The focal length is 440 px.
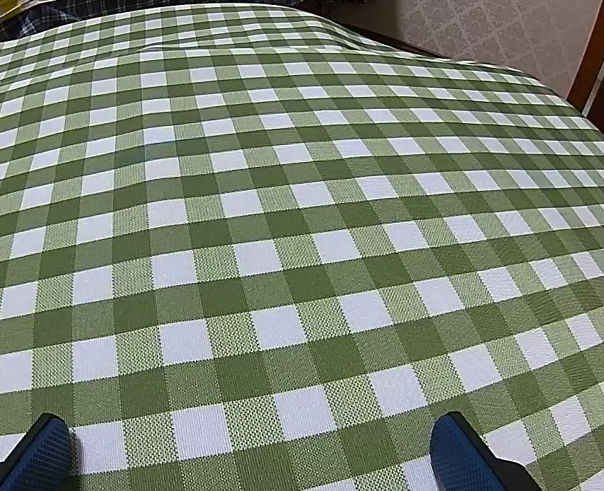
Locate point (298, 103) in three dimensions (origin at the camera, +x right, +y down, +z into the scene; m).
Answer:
(-0.001, -0.077, 0.228)

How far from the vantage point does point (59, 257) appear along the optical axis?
144 mm

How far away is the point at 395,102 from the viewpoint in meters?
0.241

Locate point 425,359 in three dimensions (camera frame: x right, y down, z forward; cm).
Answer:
(3.9, 3.5, 13.0)

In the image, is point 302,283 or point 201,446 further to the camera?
point 302,283

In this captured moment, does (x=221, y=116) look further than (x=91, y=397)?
Yes

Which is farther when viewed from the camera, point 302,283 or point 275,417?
point 302,283

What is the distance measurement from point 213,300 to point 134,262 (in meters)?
0.034

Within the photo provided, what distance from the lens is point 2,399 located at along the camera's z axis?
0.342ft

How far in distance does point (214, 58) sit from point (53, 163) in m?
0.129

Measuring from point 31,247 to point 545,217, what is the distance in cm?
22.7

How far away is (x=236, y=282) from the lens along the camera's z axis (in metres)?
0.143

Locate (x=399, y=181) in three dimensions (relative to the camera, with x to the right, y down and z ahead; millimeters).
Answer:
(44, -29, 189)

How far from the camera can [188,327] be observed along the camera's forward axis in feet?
0.425

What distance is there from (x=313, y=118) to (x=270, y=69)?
6.1 centimetres

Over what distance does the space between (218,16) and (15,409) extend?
376 millimetres

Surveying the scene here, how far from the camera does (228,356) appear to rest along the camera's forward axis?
124 mm

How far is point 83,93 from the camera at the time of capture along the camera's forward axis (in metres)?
0.221

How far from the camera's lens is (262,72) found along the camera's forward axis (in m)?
0.251

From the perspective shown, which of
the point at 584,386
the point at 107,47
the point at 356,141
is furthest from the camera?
the point at 107,47

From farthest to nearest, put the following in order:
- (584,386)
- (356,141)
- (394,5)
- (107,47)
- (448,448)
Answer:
(394,5), (107,47), (356,141), (584,386), (448,448)

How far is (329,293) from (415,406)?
4.7 cm

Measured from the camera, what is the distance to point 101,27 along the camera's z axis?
343mm
